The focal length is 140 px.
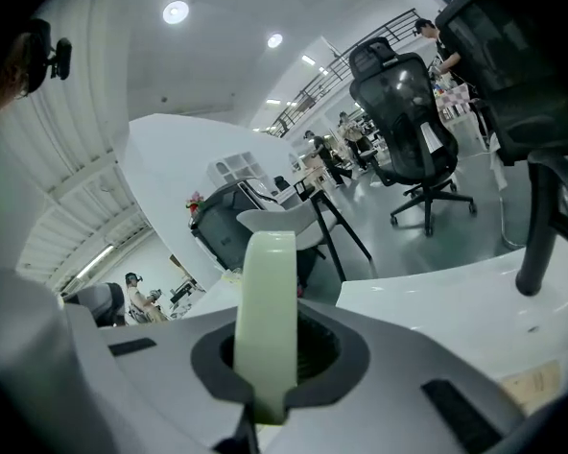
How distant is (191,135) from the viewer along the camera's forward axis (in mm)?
2283

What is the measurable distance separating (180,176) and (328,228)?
94.75 inches

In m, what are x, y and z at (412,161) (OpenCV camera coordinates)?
(0.722, -0.371, 0.617)

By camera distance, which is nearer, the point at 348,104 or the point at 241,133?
the point at 241,133

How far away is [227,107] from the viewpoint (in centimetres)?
530.7

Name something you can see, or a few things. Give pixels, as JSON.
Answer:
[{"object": "dish", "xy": [268, 290]}]

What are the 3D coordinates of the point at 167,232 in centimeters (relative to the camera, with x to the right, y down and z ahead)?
(-103.8, 4.9, 108.9)

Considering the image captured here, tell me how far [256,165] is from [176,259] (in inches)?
90.15

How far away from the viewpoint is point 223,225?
1022mm

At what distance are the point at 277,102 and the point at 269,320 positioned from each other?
793.7 centimetres

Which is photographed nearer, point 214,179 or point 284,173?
point 214,179

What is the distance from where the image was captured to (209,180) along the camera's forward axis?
91.47 inches

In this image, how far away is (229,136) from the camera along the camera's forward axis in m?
2.871

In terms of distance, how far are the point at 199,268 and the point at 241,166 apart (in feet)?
6.889

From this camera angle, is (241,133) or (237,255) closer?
(237,255)

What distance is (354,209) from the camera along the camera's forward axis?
1.857 metres

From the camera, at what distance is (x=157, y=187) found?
111.1cm

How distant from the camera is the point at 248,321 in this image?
0.060 metres
